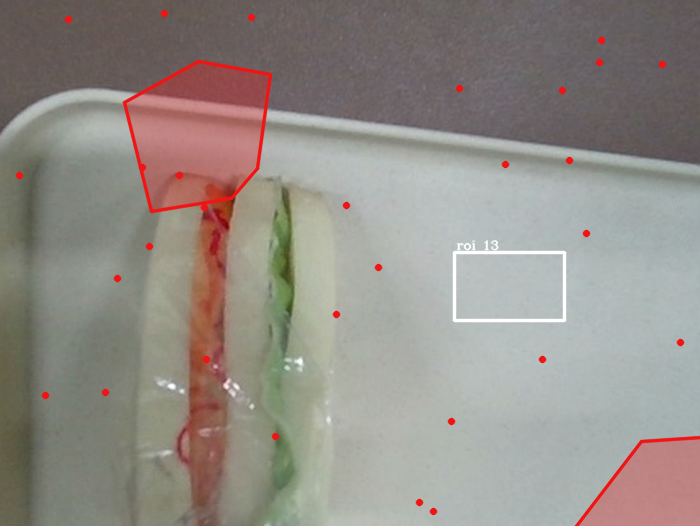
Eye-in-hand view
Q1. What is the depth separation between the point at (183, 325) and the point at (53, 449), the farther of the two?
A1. roughly 2.4 in

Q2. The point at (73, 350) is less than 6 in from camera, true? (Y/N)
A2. N

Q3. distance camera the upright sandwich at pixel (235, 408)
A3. roughly 5.5 in

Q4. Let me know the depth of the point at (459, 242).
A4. roughly 8.4 in

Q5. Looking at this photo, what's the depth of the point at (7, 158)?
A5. roughly 7.2 in

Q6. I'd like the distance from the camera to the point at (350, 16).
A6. roughly 7.7 in

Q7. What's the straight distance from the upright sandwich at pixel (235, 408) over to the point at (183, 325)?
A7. roughly 0.9 in

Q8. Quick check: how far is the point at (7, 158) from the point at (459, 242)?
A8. roughly 5.4 in

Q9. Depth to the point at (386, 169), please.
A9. roughly 8.1 in

